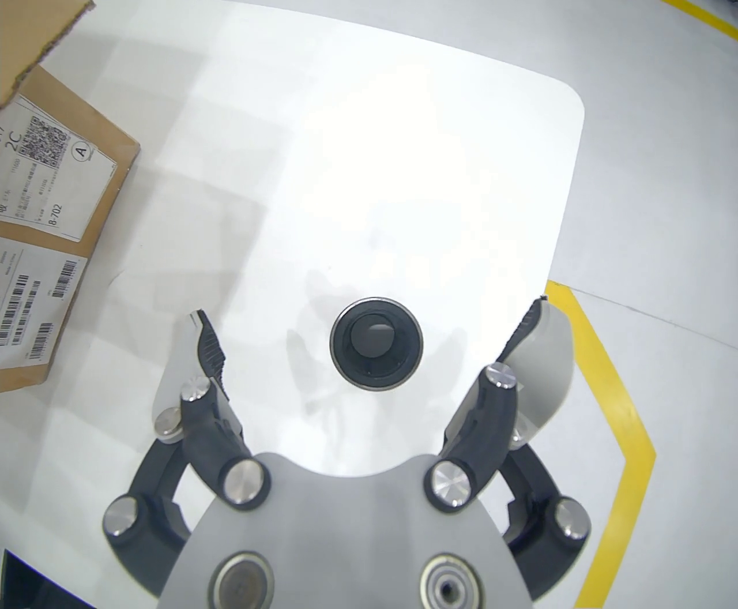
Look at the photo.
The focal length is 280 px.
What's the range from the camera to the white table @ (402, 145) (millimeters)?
234 millimeters
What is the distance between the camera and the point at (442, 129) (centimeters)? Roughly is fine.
23 centimeters
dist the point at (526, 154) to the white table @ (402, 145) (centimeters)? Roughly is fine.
11 centimeters
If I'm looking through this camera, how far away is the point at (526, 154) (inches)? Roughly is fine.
9 inches
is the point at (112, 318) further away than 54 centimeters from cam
no
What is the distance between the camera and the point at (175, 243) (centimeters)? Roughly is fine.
23 centimeters
